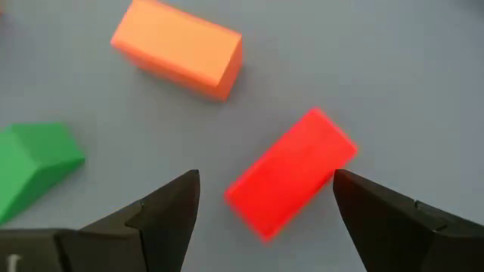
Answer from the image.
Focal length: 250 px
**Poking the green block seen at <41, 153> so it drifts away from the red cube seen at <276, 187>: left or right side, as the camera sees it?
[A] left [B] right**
B

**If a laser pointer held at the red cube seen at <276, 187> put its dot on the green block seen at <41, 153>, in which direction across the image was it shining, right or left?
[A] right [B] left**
B

